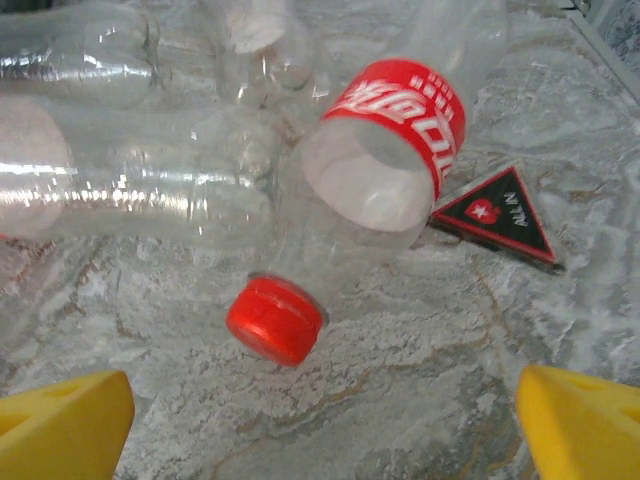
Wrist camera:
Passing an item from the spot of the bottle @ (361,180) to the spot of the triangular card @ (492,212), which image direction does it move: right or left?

right

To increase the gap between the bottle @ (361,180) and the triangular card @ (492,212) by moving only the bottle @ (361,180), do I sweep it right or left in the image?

left

